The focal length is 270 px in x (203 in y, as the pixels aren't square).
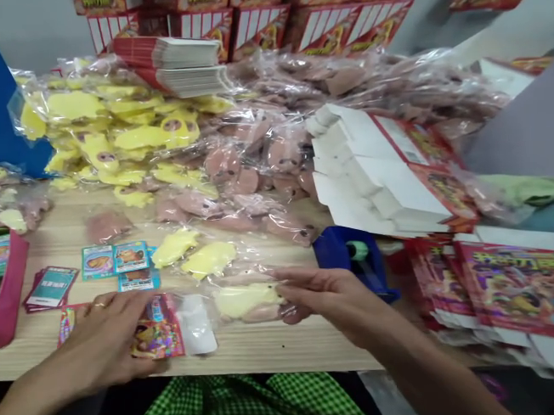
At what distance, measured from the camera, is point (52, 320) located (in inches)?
10.92

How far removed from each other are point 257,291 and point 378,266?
7.71 inches

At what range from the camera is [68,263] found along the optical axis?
35.5cm

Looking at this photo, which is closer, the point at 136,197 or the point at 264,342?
the point at 264,342

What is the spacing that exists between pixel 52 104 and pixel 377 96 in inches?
25.17

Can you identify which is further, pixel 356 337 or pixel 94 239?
pixel 94 239

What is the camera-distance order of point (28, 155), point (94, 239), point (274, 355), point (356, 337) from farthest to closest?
1. point (28, 155)
2. point (94, 239)
3. point (274, 355)
4. point (356, 337)

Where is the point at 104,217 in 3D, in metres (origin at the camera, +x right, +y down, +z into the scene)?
(-0.324, 0.020, 0.446)

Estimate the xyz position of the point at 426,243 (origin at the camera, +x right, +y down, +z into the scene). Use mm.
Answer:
(208, 76, 511)

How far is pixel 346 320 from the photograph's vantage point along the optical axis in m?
0.269

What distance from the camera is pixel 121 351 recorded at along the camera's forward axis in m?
0.214

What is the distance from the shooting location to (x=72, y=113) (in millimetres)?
416

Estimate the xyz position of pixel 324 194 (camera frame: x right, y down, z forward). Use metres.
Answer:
(0.067, -0.026, 0.493)

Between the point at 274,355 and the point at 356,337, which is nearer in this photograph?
the point at 356,337

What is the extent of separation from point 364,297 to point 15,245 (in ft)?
1.561

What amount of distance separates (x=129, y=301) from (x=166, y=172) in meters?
0.407

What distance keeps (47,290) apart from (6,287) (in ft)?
0.201

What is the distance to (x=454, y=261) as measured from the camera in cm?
48.3

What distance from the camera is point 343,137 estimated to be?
22.31 inches

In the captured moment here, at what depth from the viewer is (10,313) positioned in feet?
0.805

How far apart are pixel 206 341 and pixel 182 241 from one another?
7.74 inches

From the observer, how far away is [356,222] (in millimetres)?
471

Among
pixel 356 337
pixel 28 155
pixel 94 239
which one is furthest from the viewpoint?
pixel 28 155
